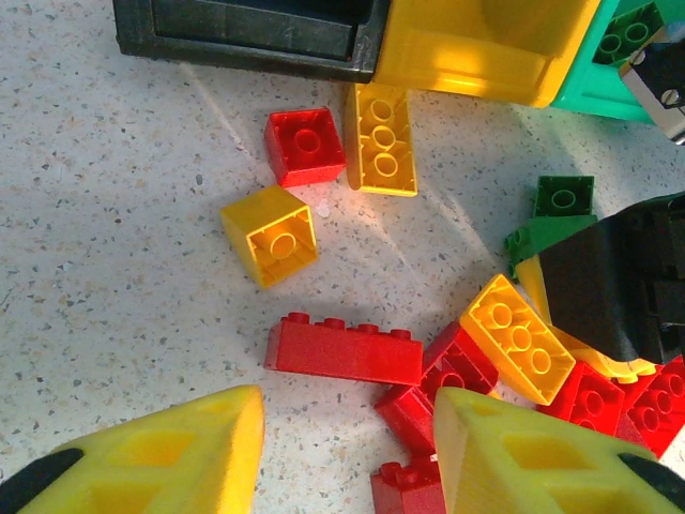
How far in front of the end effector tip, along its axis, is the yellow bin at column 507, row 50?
19.5 cm from the fingertips.
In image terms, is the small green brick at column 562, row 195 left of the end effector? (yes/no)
no
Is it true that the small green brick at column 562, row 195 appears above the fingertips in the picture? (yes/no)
Yes.
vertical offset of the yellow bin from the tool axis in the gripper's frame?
Around 7.0 cm up, I think.
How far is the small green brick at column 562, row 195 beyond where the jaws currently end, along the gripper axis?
18.1 cm from the fingertips.
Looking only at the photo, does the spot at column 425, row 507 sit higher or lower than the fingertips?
The spot at column 425, row 507 is lower in the photo.
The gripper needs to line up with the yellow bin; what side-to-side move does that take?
It's 8.9 cm to the right.
